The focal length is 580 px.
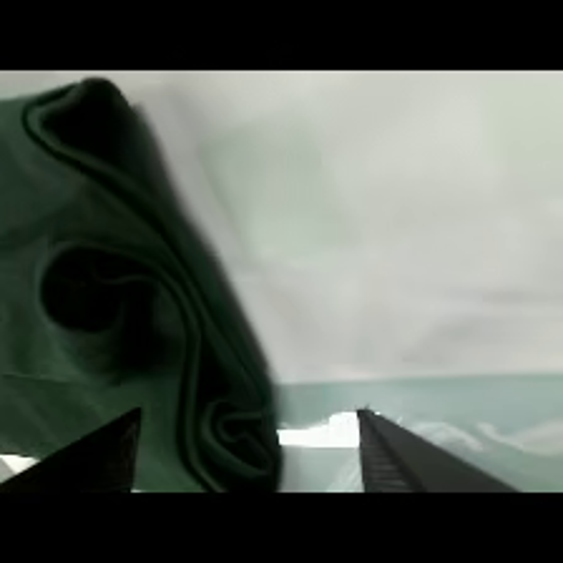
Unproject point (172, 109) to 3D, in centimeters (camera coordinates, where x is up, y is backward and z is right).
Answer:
(6.3, -17.9, -2.2)

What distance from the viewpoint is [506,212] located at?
0.454 ft

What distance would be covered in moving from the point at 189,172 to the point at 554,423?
13.2 centimetres

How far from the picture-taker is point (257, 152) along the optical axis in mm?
170

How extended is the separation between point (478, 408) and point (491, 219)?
6.0cm

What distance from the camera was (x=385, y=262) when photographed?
0.164 meters

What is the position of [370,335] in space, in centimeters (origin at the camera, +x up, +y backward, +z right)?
(-0.7, -18.1, 4.0)

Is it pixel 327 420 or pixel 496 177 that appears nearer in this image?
pixel 496 177

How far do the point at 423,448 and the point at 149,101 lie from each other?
0.436ft

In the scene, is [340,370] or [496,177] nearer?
[496,177]

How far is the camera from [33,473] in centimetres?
14.0

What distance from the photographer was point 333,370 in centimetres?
19.7

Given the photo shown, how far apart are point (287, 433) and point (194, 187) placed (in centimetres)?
10.3

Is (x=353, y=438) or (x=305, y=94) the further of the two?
(x=353, y=438)

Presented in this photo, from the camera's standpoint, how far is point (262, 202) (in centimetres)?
17.8

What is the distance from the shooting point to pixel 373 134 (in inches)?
5.79

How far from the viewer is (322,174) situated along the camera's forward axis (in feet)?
0.529

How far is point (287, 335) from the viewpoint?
20.2 centimetres

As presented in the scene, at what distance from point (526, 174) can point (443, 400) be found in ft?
0.244

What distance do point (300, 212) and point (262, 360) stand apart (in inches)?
2.55

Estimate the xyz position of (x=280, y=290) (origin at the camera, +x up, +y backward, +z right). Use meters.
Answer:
(0.008, -0.193, 0.012)
